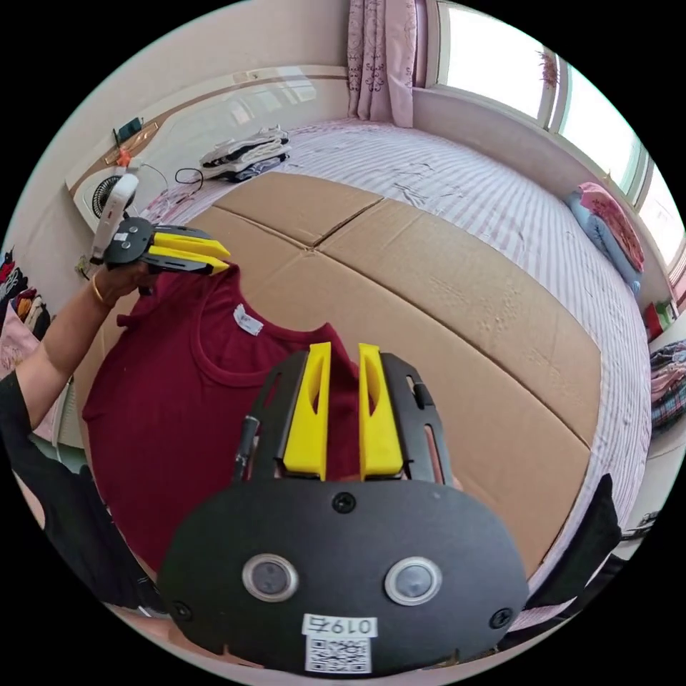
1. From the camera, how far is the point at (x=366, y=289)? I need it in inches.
approx. 12.7 inches
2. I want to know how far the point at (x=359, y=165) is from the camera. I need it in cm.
approx. 61.3 centimeters
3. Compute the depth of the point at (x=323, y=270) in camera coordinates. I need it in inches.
approx. 13.6 inches
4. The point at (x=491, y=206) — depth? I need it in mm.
approx. 500 millimeters
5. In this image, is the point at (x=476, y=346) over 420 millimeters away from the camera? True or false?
false
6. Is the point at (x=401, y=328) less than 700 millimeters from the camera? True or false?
true
